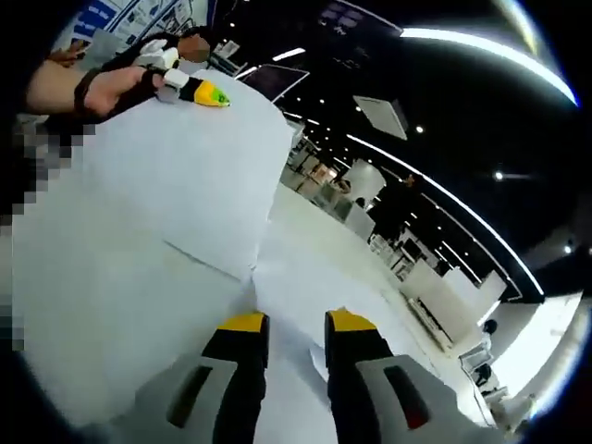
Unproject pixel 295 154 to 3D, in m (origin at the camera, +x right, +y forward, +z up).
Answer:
(-0.023, 5.020, 1.875)

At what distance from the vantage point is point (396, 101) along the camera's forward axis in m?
2.311

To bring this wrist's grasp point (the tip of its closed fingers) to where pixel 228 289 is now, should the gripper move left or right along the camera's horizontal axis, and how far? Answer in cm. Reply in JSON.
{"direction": "left", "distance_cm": 6.1}

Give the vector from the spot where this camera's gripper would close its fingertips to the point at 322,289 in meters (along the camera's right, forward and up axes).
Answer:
(0.022, 0.108, -0.026)

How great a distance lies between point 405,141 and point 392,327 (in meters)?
4.242

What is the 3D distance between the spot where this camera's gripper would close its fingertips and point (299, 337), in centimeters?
3.7

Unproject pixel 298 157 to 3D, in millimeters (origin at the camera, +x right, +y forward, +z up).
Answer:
(51, 5035, 1799)

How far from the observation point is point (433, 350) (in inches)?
13.34

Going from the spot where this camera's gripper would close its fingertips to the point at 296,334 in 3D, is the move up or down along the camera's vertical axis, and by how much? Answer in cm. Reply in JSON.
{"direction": "down", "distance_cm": 3.2}

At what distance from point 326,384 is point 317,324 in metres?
0.066

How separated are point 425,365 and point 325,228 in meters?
0.441

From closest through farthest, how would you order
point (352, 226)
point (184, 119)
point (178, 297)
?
point (178, 297) < point (184, 119) < point (352, 226)

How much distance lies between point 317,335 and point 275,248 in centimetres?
12.1

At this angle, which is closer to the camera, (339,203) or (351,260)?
(351,260)

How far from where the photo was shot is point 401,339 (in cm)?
27.1

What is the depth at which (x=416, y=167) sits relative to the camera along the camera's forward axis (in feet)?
12.650

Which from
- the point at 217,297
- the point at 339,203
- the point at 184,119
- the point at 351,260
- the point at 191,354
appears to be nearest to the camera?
the point at 191,354

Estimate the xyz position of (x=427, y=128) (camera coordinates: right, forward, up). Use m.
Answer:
(2.196, 2.415, 1.614)

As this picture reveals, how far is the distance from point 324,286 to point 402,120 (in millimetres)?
3436

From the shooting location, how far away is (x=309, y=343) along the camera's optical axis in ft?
0.451

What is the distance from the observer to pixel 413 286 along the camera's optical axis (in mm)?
608

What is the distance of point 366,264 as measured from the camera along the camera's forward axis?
0.588m

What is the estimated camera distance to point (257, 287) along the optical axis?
0.156 metres

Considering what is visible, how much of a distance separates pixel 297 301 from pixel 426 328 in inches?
23.14

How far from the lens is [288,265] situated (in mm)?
227

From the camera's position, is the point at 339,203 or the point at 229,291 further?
the point at 339,203

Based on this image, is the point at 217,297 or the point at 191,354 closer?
the point at 191,354
